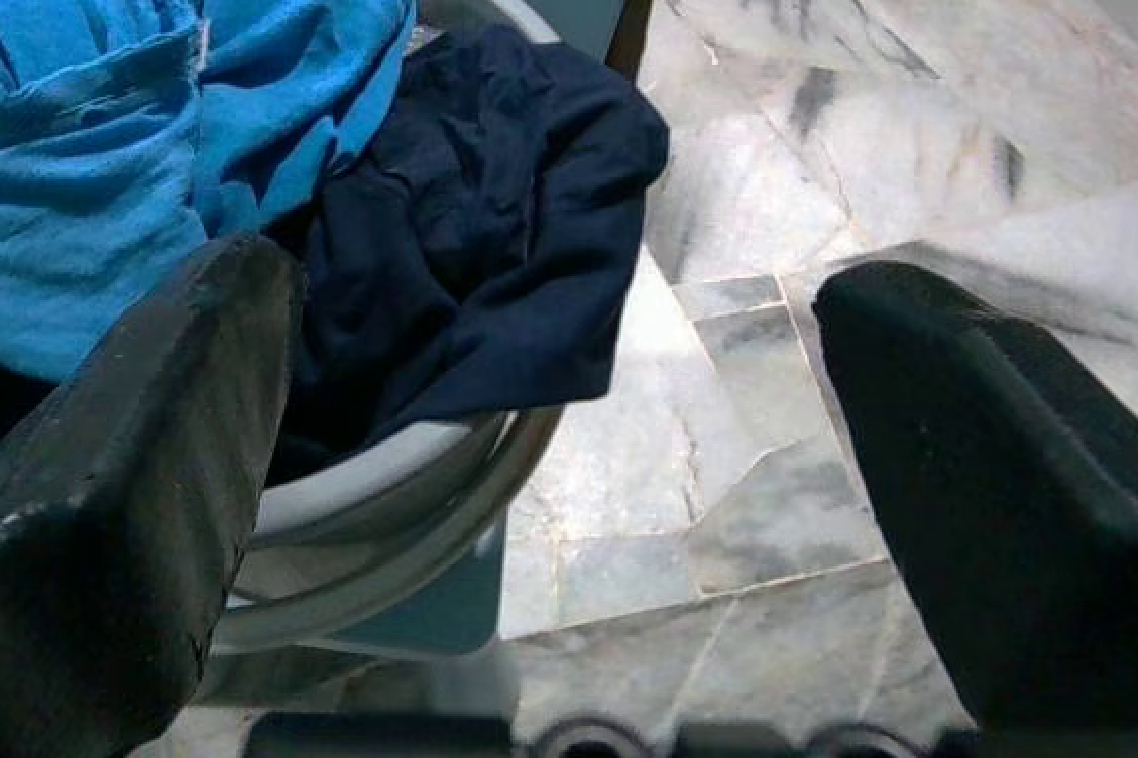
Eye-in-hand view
Camera-to-cloth at <105, 77> range? Report lengths in cm. Roughly is fine. Return JSON.

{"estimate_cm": 25}

I need the width of the navy garment at <469, 259>. Report lengths in cm. Roughly is fine. Return JSON.

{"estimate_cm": 12}

Find the distance between the navy garment at <469, 259> and the camera. Report lengths in cm. Roughly is fine. Return JSON.

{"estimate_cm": 31}

